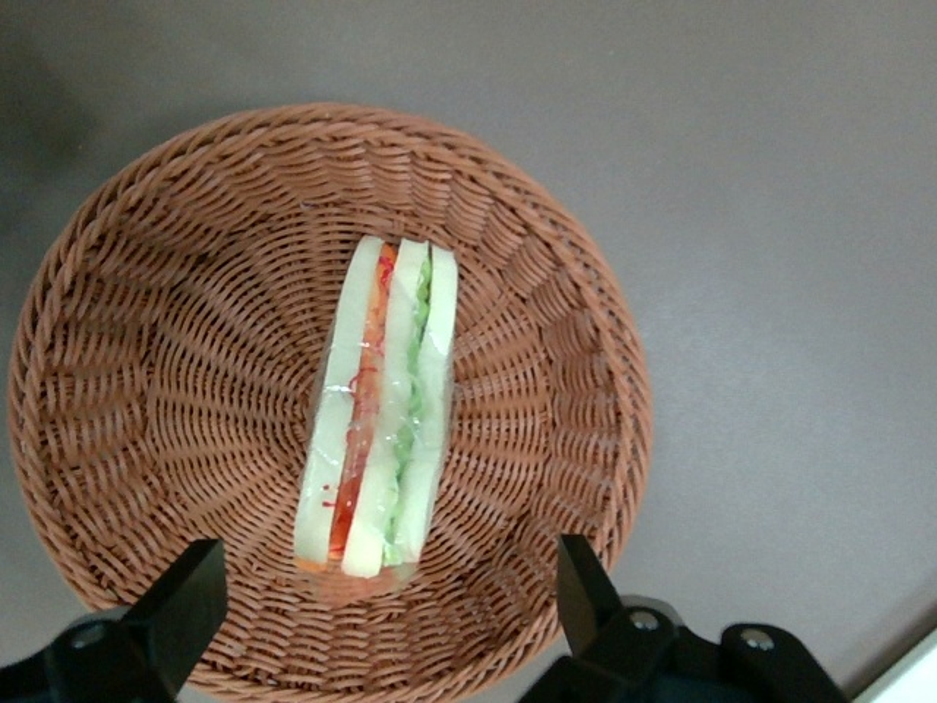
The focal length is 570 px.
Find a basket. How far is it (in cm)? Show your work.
Location: (132, 306)
Endpoints: (9, 403), (650, 403)
Size in pixels = 650 − 9 = 641 px
Actual size ≈ 28.7 cm
Distance = focal length × actual size / size in pixels = 570 × 28.7 / 641 = 25.5 cm
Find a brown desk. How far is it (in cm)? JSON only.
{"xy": [760, 176], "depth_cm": 29.8}
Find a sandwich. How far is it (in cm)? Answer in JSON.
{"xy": [378, 416], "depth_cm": 20.9}
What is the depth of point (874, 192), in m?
0.301
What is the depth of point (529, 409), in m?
0.297
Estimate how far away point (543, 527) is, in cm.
29.7
